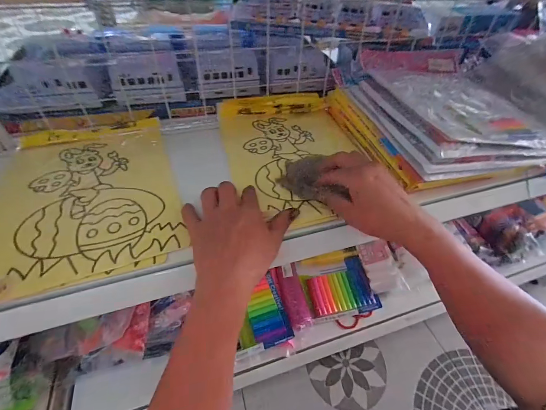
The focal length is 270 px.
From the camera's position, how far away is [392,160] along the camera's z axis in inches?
14.68

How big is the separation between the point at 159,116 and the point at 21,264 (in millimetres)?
300

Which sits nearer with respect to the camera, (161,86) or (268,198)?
(268,198)

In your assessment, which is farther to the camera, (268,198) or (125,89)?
(125,89)

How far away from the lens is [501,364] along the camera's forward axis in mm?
261

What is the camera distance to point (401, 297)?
0.607m

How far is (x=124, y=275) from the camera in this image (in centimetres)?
28.2

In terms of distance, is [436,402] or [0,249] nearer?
[0,249]

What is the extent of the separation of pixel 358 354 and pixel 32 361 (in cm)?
64.8

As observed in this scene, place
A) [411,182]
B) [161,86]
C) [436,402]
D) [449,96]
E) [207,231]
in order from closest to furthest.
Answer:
1. [207,231]
2. [411,182]
3. [449,96]
4. [161,86]
5. [436,402]

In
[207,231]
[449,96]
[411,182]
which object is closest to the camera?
[207,231]

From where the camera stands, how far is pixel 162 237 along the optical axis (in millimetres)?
310

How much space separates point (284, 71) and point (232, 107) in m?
0.121

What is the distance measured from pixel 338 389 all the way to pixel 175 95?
696 millimetres

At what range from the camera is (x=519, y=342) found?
0.838 feet

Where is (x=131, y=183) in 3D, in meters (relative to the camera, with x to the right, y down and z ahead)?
(-0.191, -0.029, 0.376)

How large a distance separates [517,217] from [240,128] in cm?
73.1

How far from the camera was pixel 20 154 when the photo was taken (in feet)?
1.382

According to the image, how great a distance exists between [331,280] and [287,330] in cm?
15.1

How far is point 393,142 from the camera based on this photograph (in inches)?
14.98

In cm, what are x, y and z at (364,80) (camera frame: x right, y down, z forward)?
(16.2, -22.1, 48.3)

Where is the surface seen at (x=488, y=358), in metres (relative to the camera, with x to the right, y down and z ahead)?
(0.216, 0.153, 0.270)

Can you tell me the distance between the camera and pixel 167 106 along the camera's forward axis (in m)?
0.474
